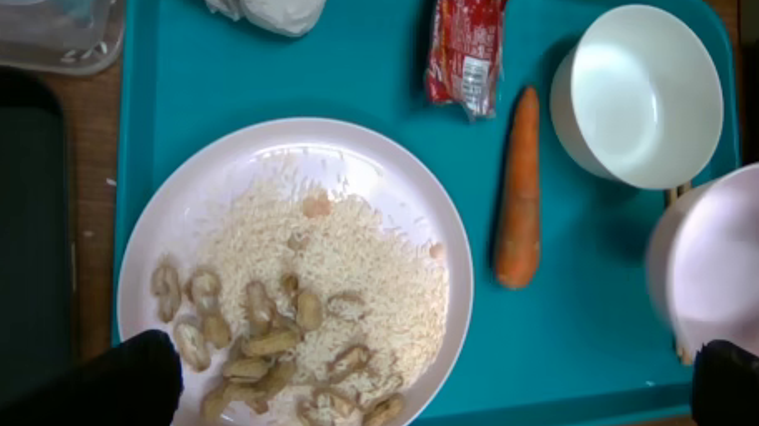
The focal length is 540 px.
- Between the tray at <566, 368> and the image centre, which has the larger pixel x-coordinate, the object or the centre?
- The object
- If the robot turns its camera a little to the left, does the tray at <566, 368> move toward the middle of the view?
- No
